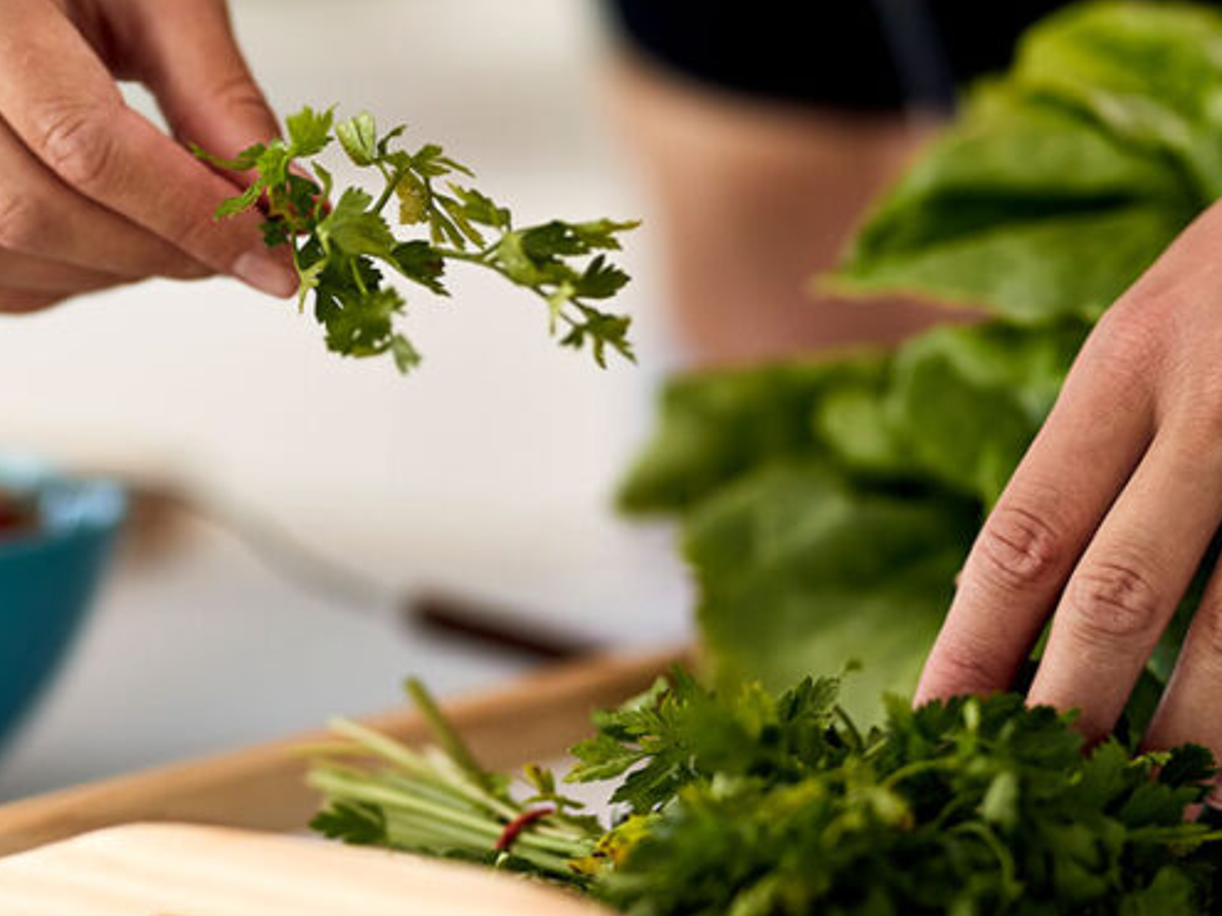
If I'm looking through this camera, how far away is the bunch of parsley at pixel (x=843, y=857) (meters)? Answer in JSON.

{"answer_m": 0.768}

